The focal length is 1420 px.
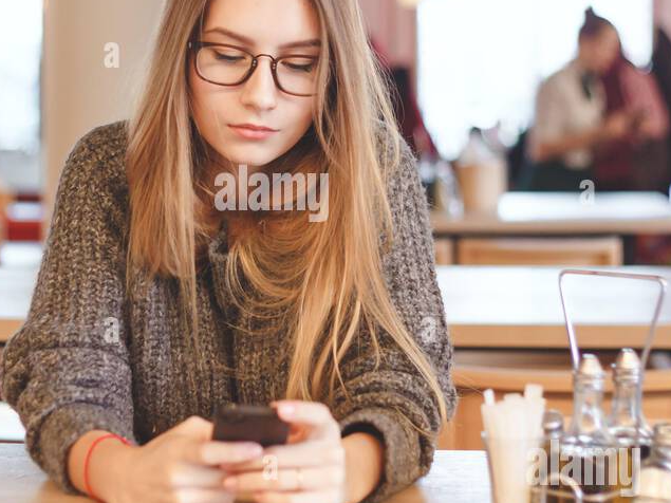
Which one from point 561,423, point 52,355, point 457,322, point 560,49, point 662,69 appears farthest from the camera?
point 560,49

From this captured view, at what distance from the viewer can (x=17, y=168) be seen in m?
10.9

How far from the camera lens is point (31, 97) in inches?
428

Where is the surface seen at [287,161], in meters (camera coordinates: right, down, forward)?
(-0.05, -0.10, 1.50)

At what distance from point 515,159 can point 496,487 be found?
23.2ft

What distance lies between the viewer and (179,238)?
1430 millimetres

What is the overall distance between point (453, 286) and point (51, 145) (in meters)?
1.61

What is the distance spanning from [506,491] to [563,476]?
46 millimetres

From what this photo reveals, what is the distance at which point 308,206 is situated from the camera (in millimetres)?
1465

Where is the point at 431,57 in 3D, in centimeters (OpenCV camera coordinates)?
(75, -151, 1105)

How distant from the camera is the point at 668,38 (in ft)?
20.9

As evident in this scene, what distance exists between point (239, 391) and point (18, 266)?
173 centimetres

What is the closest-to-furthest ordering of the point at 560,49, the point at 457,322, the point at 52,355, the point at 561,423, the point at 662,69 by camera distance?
the point at 561,423, the point at 52,355, the point at 457,322, the point at 662,69, the point at 560,49

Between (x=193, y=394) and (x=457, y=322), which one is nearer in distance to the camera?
(x=193, y=394)

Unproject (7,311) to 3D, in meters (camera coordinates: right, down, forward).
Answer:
(-0.57, 0.10, 2.44)

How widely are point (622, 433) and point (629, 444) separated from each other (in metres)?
0.01

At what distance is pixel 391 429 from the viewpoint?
1255 millimetres

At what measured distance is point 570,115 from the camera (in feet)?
18.5

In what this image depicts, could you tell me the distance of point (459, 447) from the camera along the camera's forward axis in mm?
1791

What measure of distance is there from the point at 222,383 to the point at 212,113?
0.94 ft

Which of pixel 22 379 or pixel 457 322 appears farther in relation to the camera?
pixel 457 322

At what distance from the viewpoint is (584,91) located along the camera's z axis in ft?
18.6

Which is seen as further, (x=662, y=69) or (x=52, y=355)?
(x=662, y=69)
